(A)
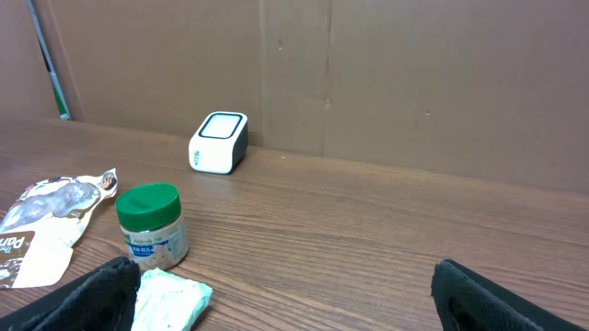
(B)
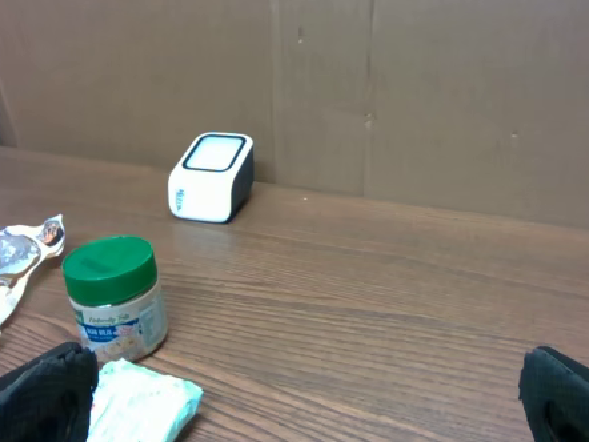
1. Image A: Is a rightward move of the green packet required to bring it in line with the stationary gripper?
Yes
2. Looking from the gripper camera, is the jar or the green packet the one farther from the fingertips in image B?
jar
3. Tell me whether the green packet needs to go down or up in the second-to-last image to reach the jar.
up
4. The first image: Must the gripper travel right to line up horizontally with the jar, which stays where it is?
No
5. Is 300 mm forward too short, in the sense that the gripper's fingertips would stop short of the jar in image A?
No
